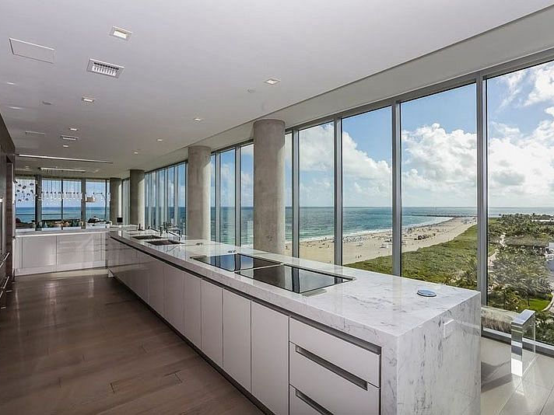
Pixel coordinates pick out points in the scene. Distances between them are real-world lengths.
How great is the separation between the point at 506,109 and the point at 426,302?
2.82 metres

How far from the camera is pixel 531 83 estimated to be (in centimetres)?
337

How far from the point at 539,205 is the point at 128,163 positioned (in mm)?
9416

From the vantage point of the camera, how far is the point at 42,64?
2787mm

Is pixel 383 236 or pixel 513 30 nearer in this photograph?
pixel 513 30

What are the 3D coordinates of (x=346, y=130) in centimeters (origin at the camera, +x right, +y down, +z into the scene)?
(109, -122, 522)

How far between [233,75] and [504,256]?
334 centimetres

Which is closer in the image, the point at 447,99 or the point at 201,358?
the point at 201,358

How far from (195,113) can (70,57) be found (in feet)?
6.01

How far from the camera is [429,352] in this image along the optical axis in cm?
157

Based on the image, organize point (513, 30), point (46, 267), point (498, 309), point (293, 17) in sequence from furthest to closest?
point (46, 267) → point (498, 309) → point (513, 30) → point (293, 17)

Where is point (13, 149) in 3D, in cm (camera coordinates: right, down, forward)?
(-496, -109, 608)

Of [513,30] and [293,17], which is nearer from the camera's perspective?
[293,17]

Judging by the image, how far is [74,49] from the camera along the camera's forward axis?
99.9 inches

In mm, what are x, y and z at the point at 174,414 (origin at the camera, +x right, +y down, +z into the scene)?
(-695, 1405, 2221)

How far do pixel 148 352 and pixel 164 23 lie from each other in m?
2.85

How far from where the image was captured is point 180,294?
332 cm

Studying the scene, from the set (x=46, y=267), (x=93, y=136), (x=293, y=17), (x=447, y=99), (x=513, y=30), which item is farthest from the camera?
(x=46, y=267)

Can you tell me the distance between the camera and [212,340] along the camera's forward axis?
9.04 ft

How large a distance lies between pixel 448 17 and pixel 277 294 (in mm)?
2145

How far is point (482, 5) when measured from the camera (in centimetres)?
210

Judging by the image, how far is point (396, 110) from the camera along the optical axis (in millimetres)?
4458

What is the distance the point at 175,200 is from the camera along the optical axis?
1087 cm
